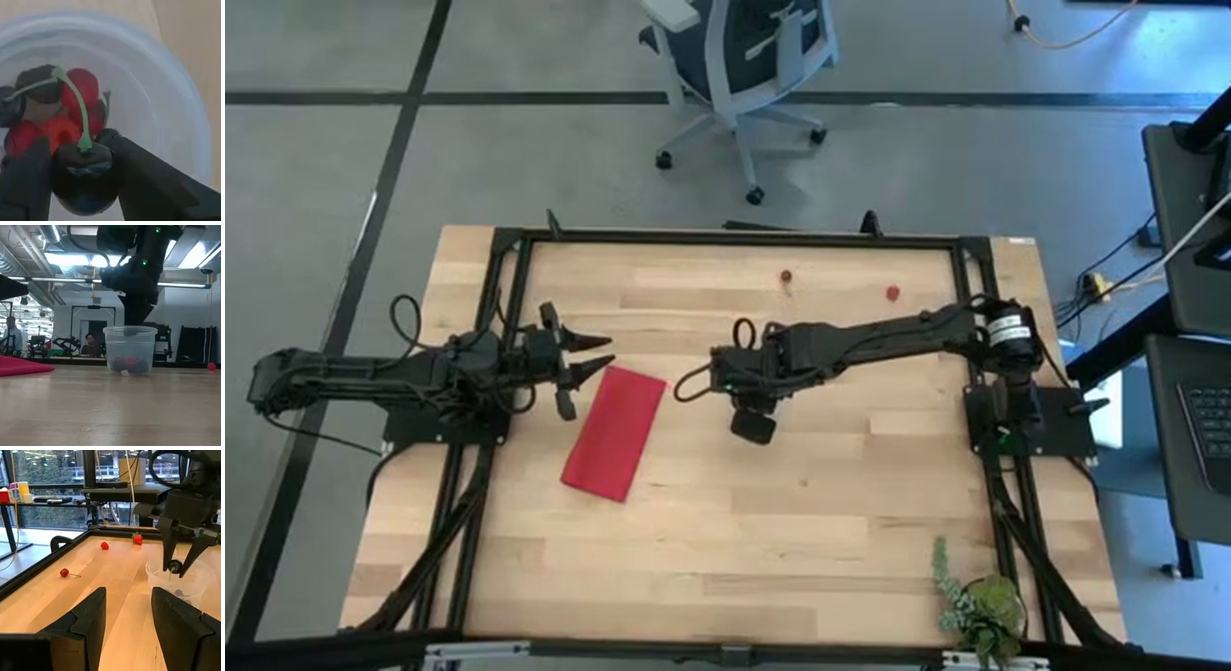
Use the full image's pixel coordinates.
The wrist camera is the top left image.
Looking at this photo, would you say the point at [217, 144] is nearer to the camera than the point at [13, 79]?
no

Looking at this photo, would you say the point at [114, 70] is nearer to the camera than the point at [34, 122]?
no

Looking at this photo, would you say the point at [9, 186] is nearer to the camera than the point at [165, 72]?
yes

